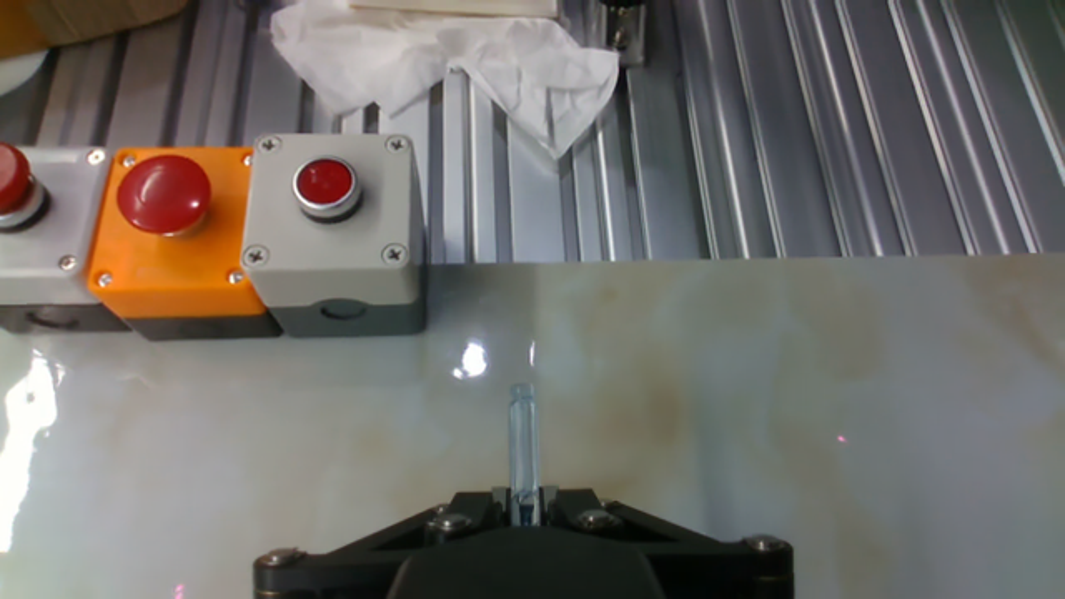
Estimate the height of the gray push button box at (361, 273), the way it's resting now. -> approximately 0.084 meters
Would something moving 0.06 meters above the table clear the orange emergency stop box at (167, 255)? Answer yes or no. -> no
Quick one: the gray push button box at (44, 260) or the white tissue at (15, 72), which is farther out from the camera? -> the white tissue
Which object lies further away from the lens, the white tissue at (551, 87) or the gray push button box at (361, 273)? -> the white tissue
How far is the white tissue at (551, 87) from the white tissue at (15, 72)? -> approximately 0.331 meters
